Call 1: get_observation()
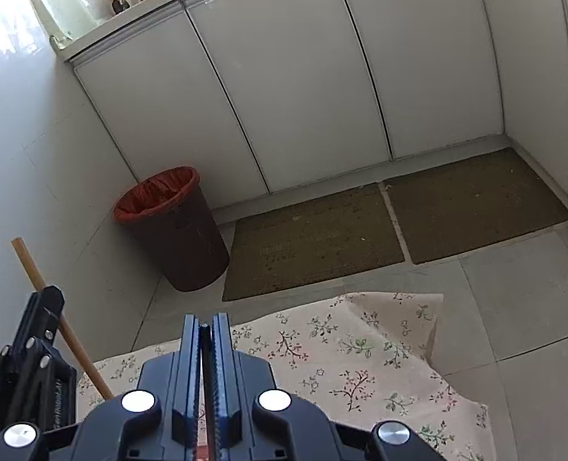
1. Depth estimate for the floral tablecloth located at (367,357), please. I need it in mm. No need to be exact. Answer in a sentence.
Relative to the camera, the floral tablecloth located at (367,357) sits at a depth of 445 mm.
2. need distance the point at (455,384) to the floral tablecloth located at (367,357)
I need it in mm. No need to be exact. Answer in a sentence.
From the point at (455,384) to the floral tablecloth located at (367,357) it is 315 mm.
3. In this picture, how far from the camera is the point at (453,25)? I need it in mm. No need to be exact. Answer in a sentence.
Relative to the camera, the point at (453,25) sits at a depth of 865 mm.
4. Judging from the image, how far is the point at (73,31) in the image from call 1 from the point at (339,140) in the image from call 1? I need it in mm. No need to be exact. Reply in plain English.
Straight-line distance, the point at (73,31) in the image from call 1 to the point at (339,140) in the image from call 1: 891 mm.
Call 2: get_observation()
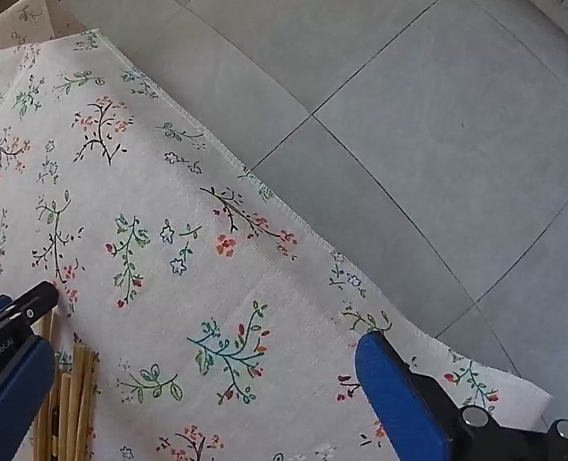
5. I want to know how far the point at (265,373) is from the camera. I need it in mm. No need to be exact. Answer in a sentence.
The camera is separated from the point at (265,373) by 179 mm.
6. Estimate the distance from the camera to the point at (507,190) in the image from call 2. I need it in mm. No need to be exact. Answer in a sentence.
The z-distance from the camera to the point at (507,190) in the image from call 2 is 394 mm.
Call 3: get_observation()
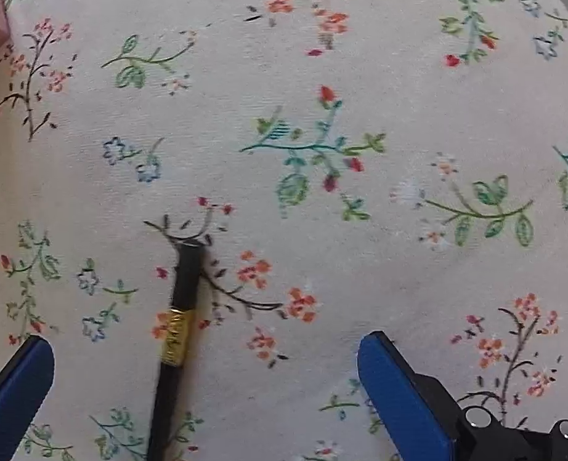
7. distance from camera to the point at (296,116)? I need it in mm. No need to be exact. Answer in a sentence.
The camera depth at the point at (296,116) is 116 mm.
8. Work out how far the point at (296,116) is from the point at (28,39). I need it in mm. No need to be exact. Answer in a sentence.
From the point at (296,116) to the point at (28,39) it is 123 mm.
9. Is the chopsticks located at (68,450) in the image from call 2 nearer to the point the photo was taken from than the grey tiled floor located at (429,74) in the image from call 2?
Yes
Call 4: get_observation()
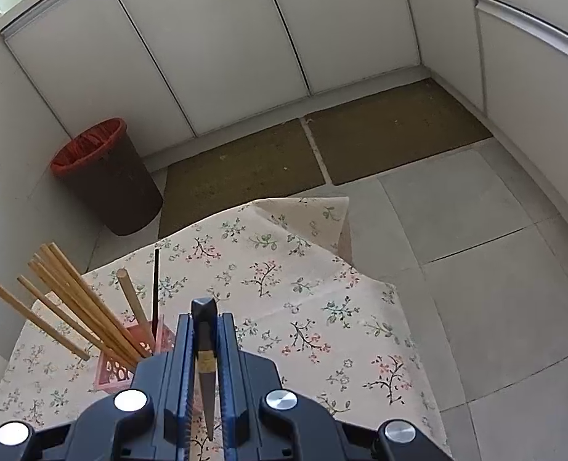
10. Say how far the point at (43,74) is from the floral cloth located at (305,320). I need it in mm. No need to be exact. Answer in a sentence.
The distance from the point at (43,74) to the floral cloth located at (305,320) is 1112 mm.
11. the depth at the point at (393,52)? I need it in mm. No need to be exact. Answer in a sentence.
In this image, the depth of the point at (393,52) is roughly 1101 mm.
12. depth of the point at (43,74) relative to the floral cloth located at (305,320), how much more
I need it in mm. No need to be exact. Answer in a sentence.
With the floral cloth located at (305,320) set to zero depth, the point at (43,74) sits at 524 mm.
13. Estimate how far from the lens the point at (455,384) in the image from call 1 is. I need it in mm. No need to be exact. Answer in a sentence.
From where the picture was taken, the point at (455,384) in the image from call 1 is about 623 mm away.
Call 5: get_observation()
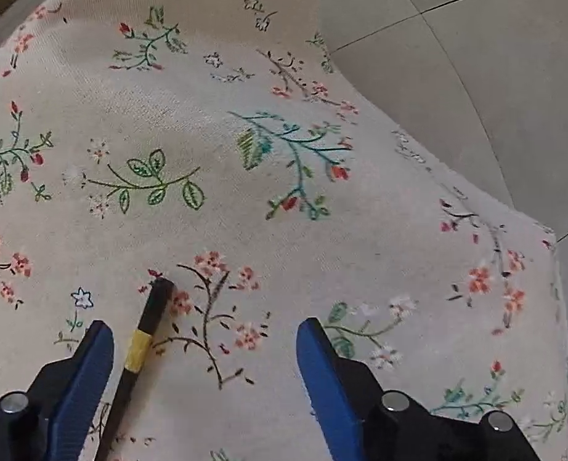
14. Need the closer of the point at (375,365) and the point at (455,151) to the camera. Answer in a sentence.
Comparing the point at (375,365) with the point at (455,151), the nearer to the camera is the point at (375,365).
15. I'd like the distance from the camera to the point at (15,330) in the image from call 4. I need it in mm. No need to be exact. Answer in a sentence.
The point at (15,330) in the image from call 4 sits 693 mm from the camera.
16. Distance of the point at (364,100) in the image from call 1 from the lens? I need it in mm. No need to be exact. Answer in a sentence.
Seen from the camera, the point at (364,100) in the image from call 1 lies at a depth of 1019 mm.
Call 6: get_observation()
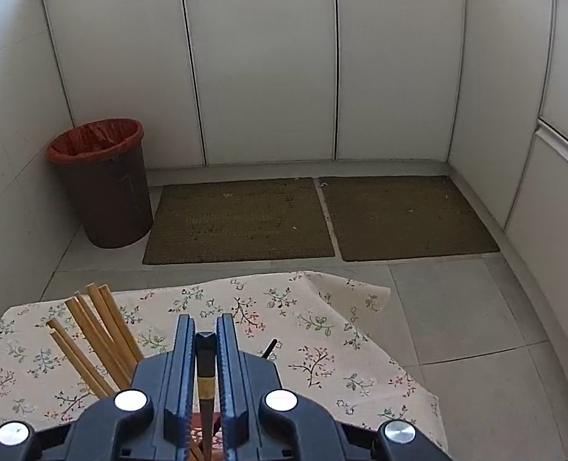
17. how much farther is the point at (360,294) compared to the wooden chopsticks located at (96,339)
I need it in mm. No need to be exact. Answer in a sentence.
The difference in camera distance, the point at (360,294) minus the wooden chopsticks located at (96,339), is 321 mm.
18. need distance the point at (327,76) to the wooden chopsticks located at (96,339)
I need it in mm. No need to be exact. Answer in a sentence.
The distance separating the point at (327,76) and the wooden chopsticks located at (96,339) is roughly 955 mm.
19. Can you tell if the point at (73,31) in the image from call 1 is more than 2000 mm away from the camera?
No
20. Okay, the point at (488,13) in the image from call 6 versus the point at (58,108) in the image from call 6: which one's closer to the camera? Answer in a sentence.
Looking at the point at (488,13) in the image from call 6 and the point at (58,108) in the image from call 6, the camera sits closer to the point at (488,13) in the image from call 6.
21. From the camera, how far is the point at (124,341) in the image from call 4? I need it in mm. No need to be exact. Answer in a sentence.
Relative to the camera, the point at (124,341) in the image from call 4 sits at a depth of 356 mm.
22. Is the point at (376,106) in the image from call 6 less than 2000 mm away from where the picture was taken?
Yes
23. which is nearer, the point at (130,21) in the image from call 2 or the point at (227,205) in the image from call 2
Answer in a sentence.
Weighing the point at (130,21) in the image from call 2 against the point at (227,205) in the image from call 2 for camera distance, the nearer is the point at (227,205) in the image from call 2.
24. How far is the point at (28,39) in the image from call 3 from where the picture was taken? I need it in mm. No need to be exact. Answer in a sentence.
The distance between the camera and the point at (28,39) in the image from call 3 comes out to 123 mm.
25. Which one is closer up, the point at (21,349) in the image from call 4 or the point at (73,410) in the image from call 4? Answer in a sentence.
In the comparison between the point at (21,349) in the image from call 4 and the point at (73,410) in the image from call 4, the closer to the camera is the point at (73,410) in the image from call 4.
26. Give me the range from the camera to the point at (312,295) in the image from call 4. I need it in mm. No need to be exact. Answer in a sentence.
The photo places the point at (312,295) in the image from call 4 at a depth of 457 mm.
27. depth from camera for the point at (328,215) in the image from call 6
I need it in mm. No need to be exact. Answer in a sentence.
The photo places the point at (328,215) in the image from call 6 at a depth of 1096 mm.
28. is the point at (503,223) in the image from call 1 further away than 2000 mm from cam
No
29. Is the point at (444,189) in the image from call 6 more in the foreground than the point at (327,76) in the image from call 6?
No
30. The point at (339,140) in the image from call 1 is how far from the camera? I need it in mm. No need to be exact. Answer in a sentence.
The photo places the point at (339,140) in the image from call 1 at a depth of 1097 mm.
